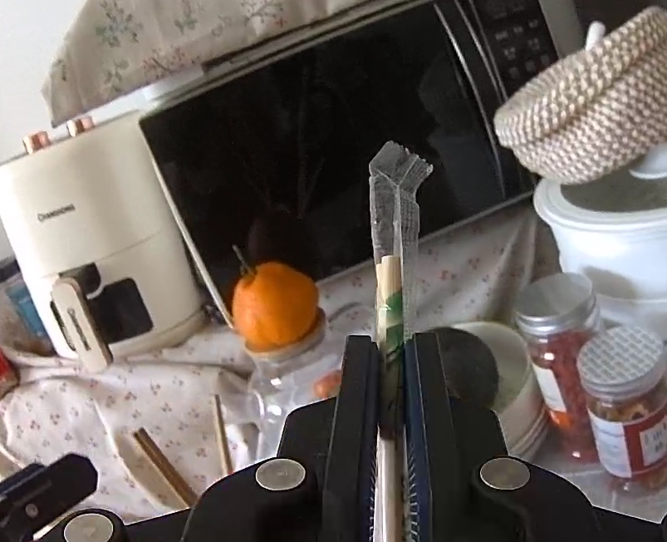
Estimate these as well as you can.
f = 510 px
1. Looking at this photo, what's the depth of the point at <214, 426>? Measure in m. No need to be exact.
That's 0.72 metres.
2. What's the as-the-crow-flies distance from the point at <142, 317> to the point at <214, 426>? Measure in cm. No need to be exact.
roughly 16 centimetres
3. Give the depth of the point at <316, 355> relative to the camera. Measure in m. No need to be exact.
The point at <316, 355> sits about 0.57 metres away.
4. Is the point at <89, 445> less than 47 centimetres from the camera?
No.
